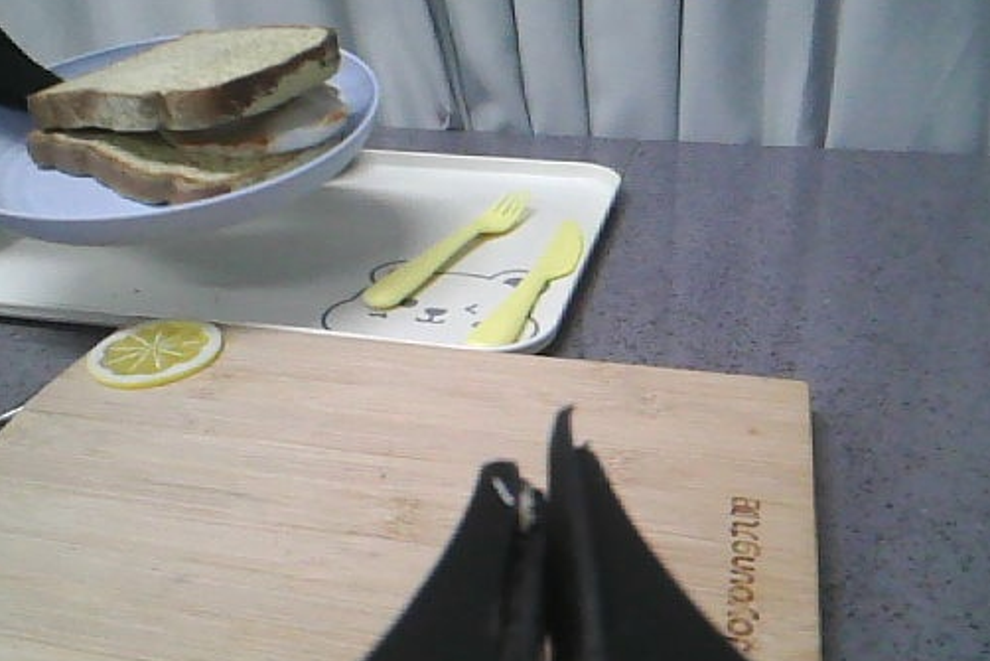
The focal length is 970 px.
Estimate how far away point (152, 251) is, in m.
0.59
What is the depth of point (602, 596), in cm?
8.2
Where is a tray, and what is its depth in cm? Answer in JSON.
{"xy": [296, 267], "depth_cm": 56.8}
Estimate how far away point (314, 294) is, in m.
0.53
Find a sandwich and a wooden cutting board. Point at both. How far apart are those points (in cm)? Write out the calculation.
Sandwich: at (204, 115), depth: about 47.5 cm
Wooden cutting board: at (150, 573), depth: about 32.4 cm
Difference across the image: about 17.8 cm
Depth difference = 47.5 - 32.4 = 15.1 cm
Total distance = sqrt(difference across the image^2 + depth difference^2) = sqrt(17.8^2 + 15.1^2) = 23.3 cm
